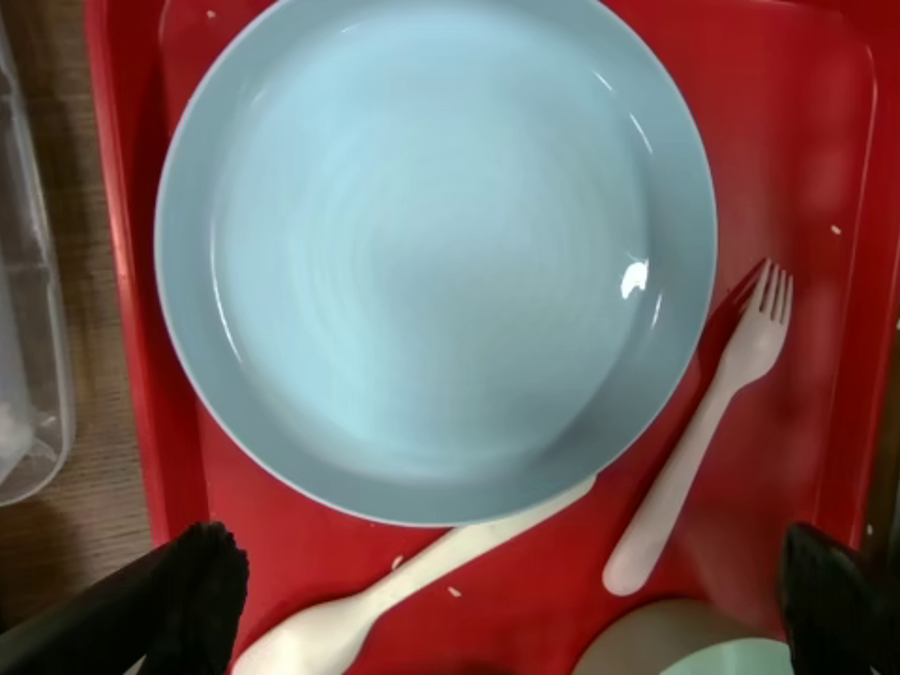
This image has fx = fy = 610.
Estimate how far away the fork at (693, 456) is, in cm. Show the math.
Actual size ≈ 15.6 cm
Edge pixels: (621, 595), (788, 276)
Size in the image = √((788 - 621)² + (595 - 276)²) = 360 px
Distance from the camera = focal length × actual size / size in the image = 610 × 15.6 / 360 = 26.4 cm
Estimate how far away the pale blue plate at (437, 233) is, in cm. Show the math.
Actual size ≈ 18.5 cm
Edge pixels: (158, 262), (713, 262)
Size in the image = 713 - 158 = 555 px
Distance from the camera = focal length × actual size / size in the image = 610 × 18.5 / 555 = 20.3 cm
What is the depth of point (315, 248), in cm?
19.9
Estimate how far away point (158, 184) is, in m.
0.181
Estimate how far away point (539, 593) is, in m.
0.259
